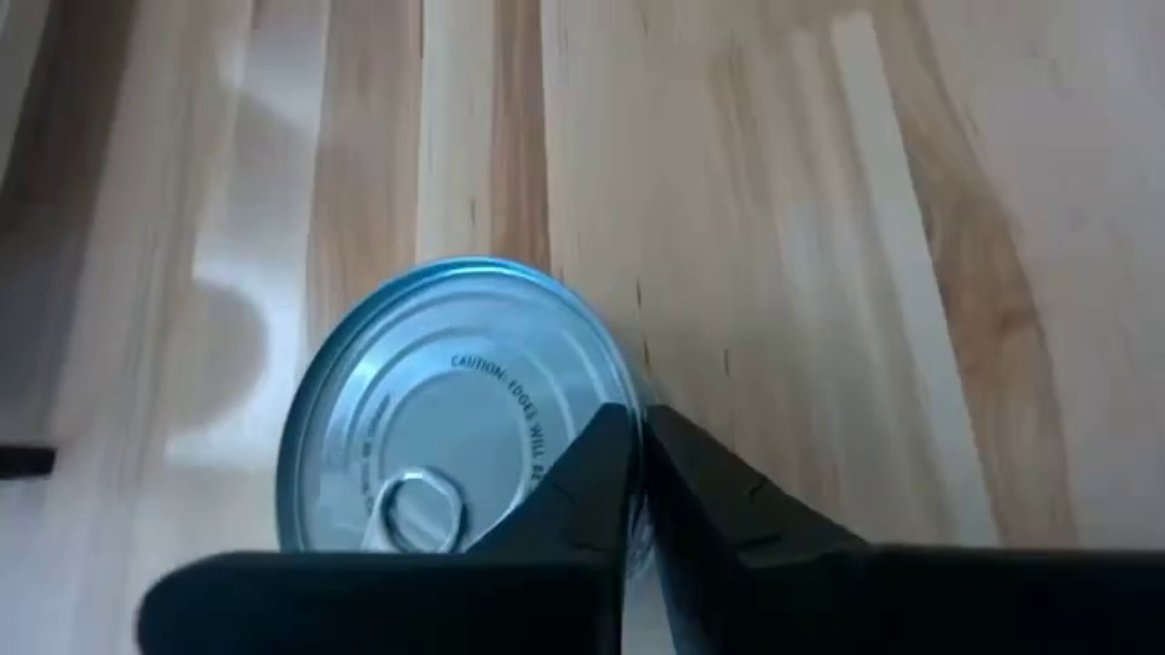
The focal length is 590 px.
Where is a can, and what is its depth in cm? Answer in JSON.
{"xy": [466, 370], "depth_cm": 11.2}
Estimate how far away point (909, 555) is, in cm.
3.5
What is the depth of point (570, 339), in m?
0.110
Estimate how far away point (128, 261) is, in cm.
20.0
